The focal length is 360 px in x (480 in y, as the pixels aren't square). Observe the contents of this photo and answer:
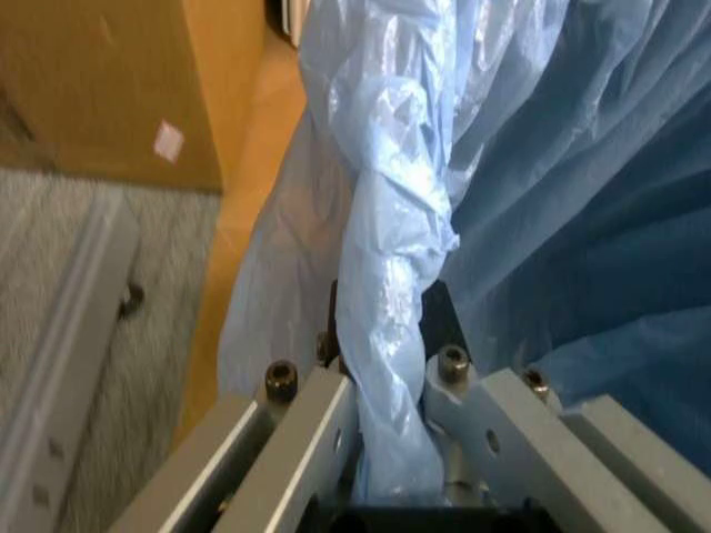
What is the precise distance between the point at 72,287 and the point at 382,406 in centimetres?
44.1

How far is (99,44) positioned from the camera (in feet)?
1.391

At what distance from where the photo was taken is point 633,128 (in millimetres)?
176

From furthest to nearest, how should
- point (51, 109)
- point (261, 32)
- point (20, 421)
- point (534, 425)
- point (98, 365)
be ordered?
point (261, 32), point (51, 109), point (98, 365), point (20, 421), point (534, 425)

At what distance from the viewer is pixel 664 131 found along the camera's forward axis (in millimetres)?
180

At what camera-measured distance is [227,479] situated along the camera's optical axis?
0.075 m

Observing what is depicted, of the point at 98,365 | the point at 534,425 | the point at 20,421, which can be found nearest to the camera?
the point at 534,425

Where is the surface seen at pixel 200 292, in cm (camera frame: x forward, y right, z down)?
(50.8, -21.6, 2.6)

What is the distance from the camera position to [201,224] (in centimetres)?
55.5

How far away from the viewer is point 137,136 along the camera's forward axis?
508 millimetres

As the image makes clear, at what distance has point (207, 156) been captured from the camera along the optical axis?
1.730 ft

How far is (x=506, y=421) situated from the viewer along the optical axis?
7.6 centimetres

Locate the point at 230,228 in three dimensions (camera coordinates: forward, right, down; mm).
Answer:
(559, -191, -47)

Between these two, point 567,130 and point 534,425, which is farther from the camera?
point 567,130

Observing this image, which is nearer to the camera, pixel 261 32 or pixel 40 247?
pixel 40 247

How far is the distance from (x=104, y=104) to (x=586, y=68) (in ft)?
1.794

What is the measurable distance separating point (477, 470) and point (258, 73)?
0.730 meters

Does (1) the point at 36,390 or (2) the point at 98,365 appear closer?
(1) the point at 36,390

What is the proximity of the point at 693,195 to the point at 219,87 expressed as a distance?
51.5 cm

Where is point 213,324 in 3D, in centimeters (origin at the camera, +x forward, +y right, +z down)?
(49.1, -19.0, 5.8)

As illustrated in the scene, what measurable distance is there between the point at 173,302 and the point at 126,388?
98mm

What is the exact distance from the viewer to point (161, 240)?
537mm

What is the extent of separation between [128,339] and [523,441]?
1.709 ft
